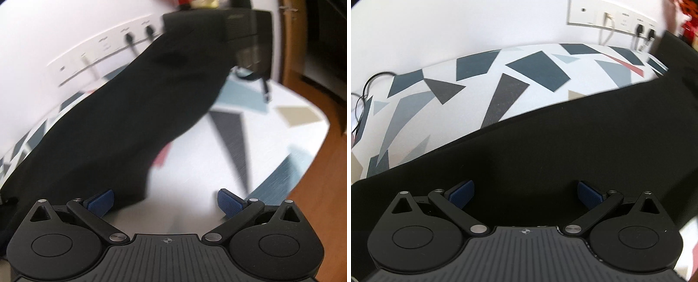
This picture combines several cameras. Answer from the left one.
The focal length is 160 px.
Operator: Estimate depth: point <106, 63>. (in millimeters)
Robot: Roughly 500 mm from the viewpoint.
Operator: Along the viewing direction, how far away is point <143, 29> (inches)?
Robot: Roughly 18.7 in from the viewpoint.
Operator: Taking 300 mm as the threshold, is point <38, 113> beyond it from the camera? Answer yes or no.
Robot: yes
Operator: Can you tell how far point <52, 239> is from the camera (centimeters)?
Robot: Approximately 4.2 cm.
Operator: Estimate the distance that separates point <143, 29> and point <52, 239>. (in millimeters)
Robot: Roughly 648 mm in a straight line.
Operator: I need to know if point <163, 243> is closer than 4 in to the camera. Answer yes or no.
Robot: yes
